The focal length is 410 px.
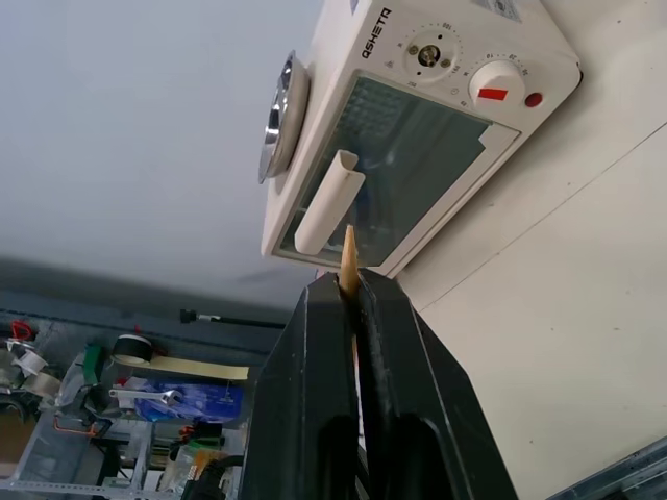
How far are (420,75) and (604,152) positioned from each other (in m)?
0.15

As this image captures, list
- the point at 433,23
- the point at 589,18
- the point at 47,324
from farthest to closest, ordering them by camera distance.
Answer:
the point at 47,324, the point at 589,18, the point at 433,23

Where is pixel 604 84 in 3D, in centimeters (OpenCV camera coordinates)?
(21.5, -12.7, 32.1)

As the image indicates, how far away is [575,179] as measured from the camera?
330 millimetres

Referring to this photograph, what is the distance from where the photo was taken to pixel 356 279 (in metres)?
0.09

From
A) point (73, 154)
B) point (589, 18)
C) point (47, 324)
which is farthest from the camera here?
point (47, 324)

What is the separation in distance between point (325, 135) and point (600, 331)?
0.26 m

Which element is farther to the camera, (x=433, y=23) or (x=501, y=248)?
(x=501, y=248)

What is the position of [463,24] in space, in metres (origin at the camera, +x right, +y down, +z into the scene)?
(0.091, -0.150, 0.277)

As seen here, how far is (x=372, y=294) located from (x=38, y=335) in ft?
4.91

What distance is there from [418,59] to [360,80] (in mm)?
44

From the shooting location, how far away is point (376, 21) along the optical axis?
276 mm

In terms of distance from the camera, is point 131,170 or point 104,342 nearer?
point 131,170

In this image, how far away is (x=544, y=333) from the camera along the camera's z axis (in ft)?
1.06

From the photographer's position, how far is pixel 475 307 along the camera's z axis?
1.366 ft

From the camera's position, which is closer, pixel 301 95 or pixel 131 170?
pixel 301 95

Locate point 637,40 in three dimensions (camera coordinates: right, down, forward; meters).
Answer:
(0.225, -0.152, 0.302)

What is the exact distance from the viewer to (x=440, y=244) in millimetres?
506

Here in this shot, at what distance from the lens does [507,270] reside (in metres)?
0.38

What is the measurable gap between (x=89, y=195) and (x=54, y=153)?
4.43 inches

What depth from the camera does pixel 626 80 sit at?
303 millimetres

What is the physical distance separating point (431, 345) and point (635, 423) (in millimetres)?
256

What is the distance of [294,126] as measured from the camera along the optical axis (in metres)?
0.42
